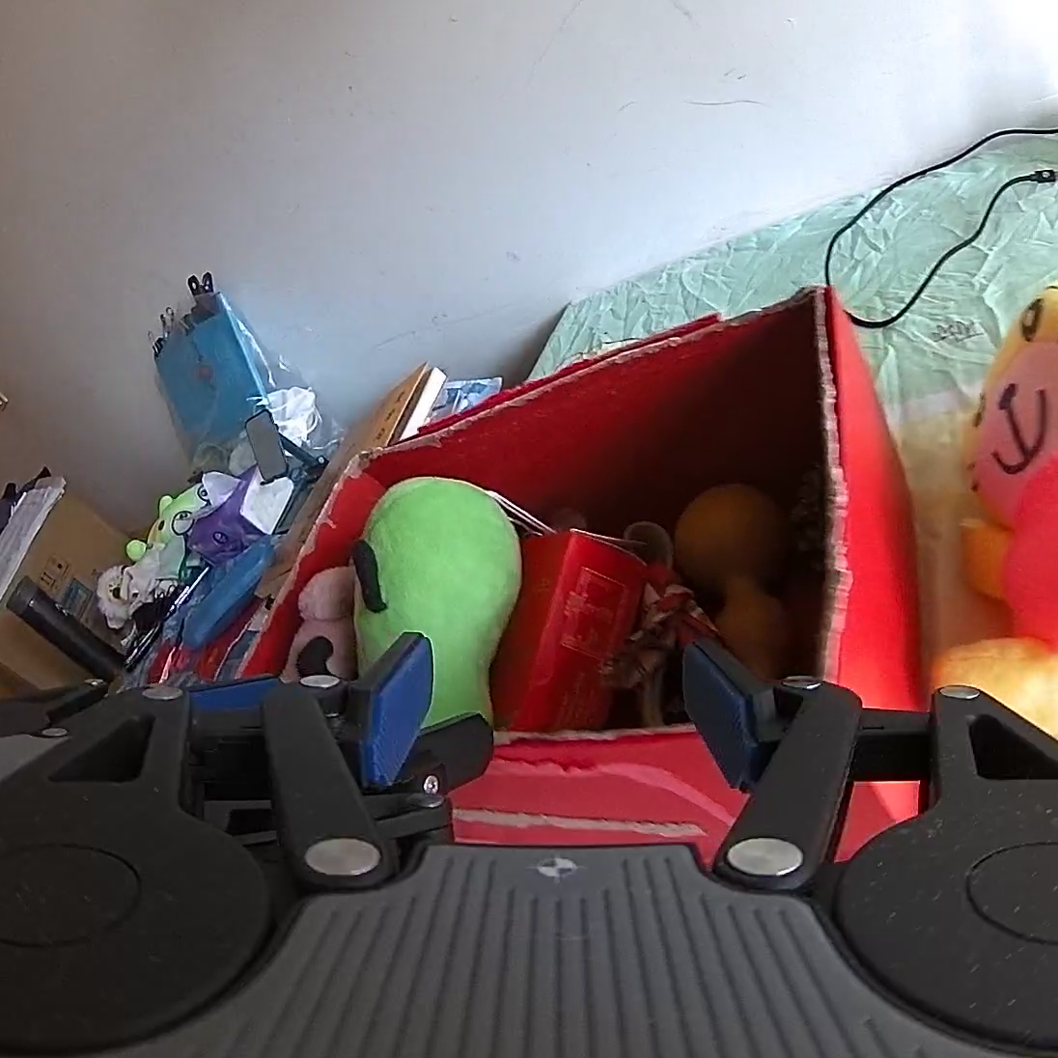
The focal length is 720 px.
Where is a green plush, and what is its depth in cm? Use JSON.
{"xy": [435, 558], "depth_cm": 30.2}
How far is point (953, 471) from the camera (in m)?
0.329
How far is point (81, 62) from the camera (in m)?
0.670
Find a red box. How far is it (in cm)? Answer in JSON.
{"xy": [767, 397], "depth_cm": 31.6}
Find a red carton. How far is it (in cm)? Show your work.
Pixel: (574, 614)
Endpoints: (510, 621), (619, 647)
Apparent size = sqrt((619 - 510)^2 + (647 - 621)^2) = 112 px
True size: about 5.1 cm
Depth = focal length * true size / apparent size = 720 * 5.1 / 112 = 32.8 cm
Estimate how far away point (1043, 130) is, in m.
0.468
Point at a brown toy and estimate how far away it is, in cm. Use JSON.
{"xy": [730, 536], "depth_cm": 32.5}
